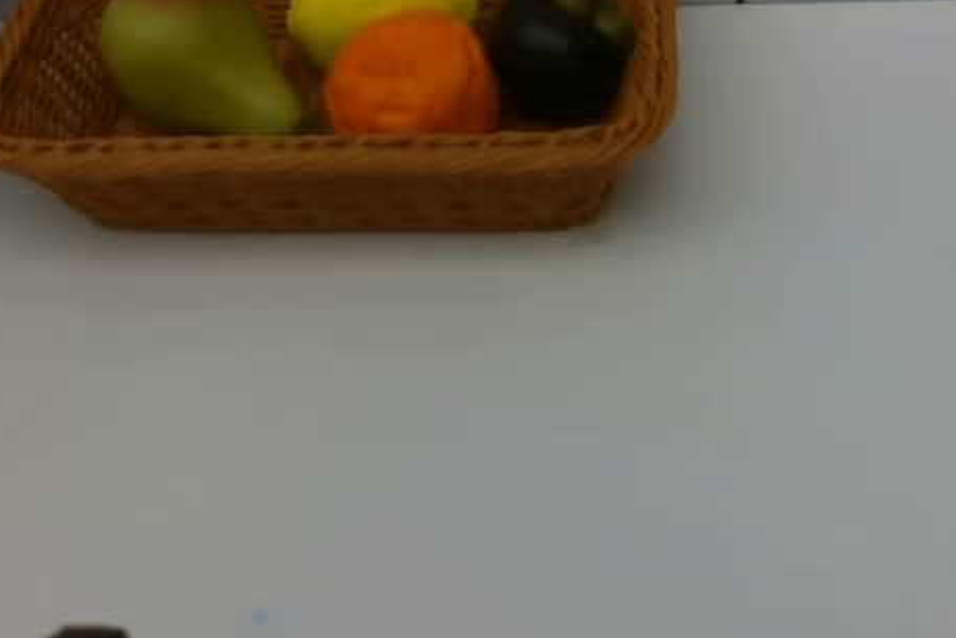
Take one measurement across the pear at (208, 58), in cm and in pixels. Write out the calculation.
True size ~ 6.7 cm
Opposite edges: (126, 101), (263, 31)
Apparent size = sqrt((263 - 126)**2 + (101 - 31)**2) = 154 px
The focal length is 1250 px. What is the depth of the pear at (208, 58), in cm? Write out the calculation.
Depth = focal length * true size / apparent size = 1250 * 6.7 / 154 = 54.4 cm
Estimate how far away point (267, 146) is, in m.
0.493
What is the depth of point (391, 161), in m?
0.486
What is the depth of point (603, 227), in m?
0.549
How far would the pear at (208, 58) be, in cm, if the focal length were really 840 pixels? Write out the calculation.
Depth = focal length * true size / apparent size = 840 * 6.7 / 154 = 36.5 cm
